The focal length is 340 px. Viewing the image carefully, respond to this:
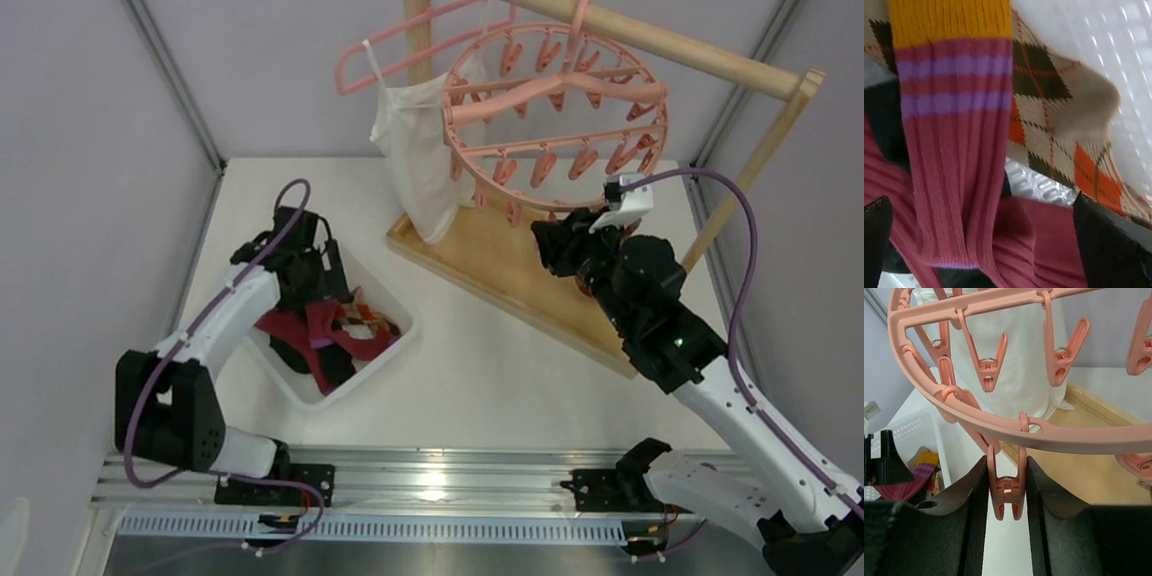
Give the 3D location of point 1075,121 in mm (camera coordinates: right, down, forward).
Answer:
(39, -13, 203)

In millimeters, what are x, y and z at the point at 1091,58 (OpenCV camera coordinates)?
(47, -48, 198)

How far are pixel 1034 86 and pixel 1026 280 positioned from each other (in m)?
0.123

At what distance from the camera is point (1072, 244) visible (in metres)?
0.249

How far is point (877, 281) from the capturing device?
0.124m

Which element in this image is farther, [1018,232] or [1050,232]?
[1050,232]

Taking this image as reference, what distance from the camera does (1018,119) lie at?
8.78 inches

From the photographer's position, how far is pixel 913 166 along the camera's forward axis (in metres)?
0.189

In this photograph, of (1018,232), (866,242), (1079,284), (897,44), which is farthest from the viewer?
(1079,284)

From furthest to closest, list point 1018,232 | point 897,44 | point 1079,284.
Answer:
1. point 1079,284
2. point 1018,232
3. point 897,44

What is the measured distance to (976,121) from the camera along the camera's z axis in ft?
0.633

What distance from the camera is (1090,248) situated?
0.126m

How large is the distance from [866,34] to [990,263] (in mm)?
154

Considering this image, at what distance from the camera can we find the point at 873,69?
8.09 inches

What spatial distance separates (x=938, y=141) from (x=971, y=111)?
25 mm

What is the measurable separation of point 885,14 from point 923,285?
0.193 m

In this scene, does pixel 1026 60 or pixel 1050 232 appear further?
pixel 1050 232

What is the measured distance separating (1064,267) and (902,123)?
0.493ft

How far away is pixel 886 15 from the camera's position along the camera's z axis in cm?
19.5

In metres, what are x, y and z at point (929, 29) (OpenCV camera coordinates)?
(-0.043, -0.062, 0.184)

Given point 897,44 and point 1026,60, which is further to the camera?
point 1026,60

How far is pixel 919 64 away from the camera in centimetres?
18.5

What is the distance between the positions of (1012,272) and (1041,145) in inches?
3.25
